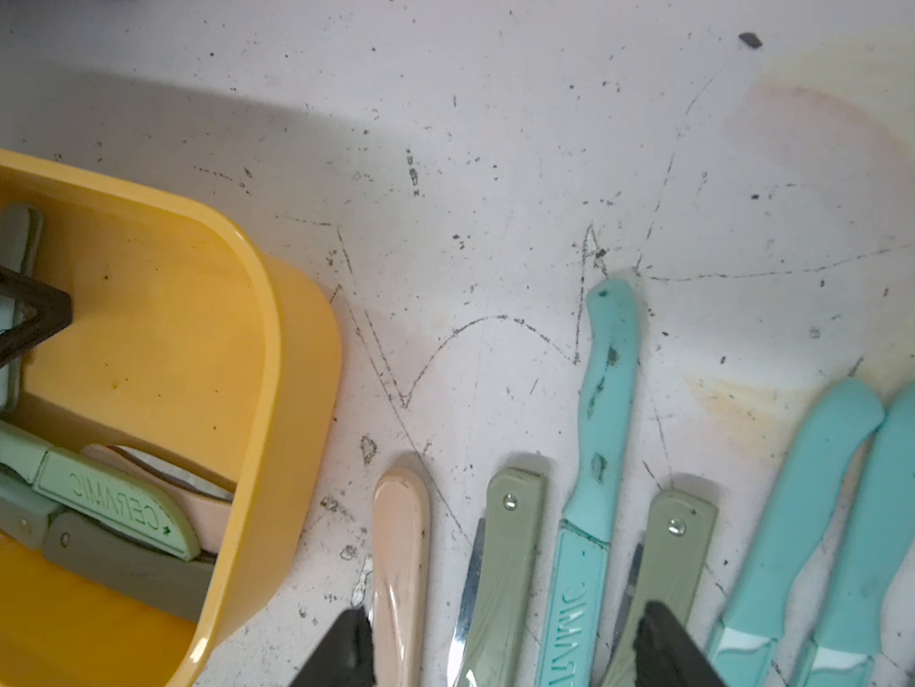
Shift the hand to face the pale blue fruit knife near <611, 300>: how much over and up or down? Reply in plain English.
Adjust 4 centimetres right and 1 centimetre up.
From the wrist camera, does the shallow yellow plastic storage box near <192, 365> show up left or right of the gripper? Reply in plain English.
Left!
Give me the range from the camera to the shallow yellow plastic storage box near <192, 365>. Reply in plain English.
The camera is 25 centimetres from the shallow yellow plastic storage box near <192, 365>.
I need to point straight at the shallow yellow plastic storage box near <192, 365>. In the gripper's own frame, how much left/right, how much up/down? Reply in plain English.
To center the shallow yellow plastic storage box near <192, 365> on the tool axis, the gripper moves 14 centimetres left and 4 centimetres down.
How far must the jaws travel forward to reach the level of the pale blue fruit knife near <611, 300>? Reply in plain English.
Estimated 12 centimetres.
